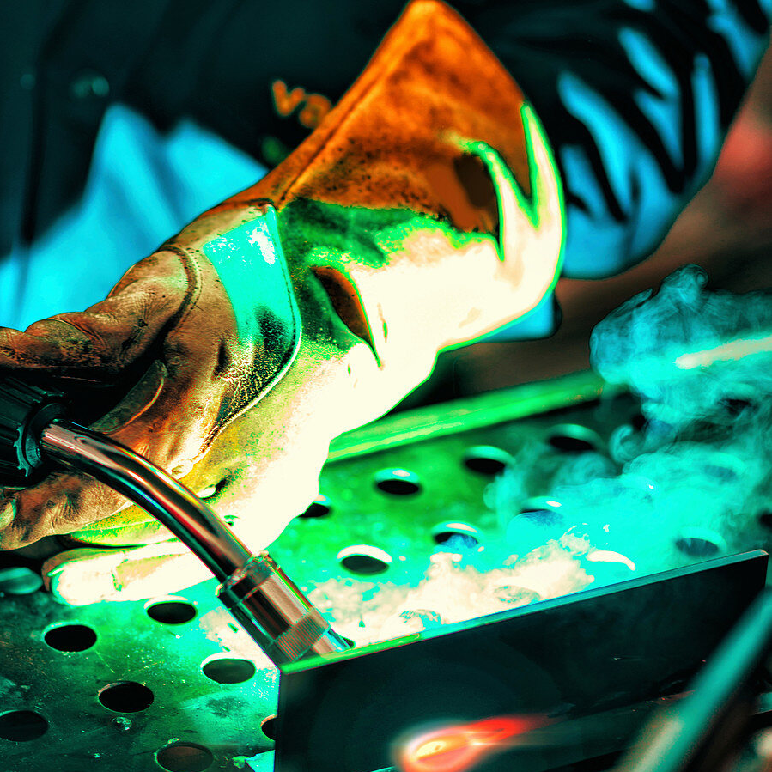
The camera sees the metal rod at (207, 542) at a depth of 561mm.
The point at (181, 692) is at a depth of 639mm.
The depth of the point at (359, 544) is 740mm.
Measured in 3D, the distance from the point at (359, 544) to the metal rod at (207, 542) is 192mm.
The estimated depth of the point at (445, 121) from the camera is 808mm.
As far as I can tell, the point at (231, 506) is 718mm from the camera.
Measured in 3D, the distance from the point at (445, 121) to the point at (181, 692) is 368mm.
